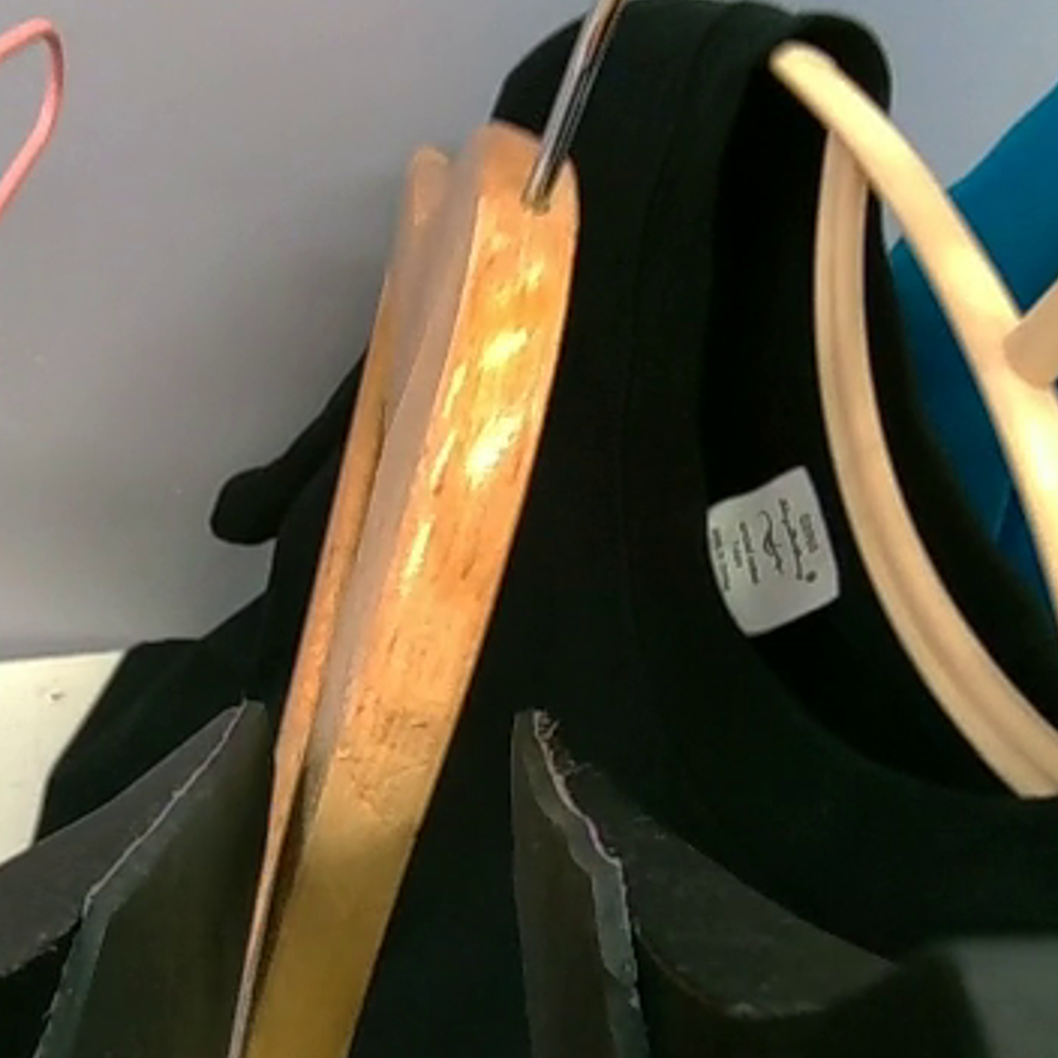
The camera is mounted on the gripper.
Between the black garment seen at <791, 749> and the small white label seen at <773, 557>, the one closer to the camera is the black garment.
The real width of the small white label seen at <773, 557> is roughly 2.2 centimetres.
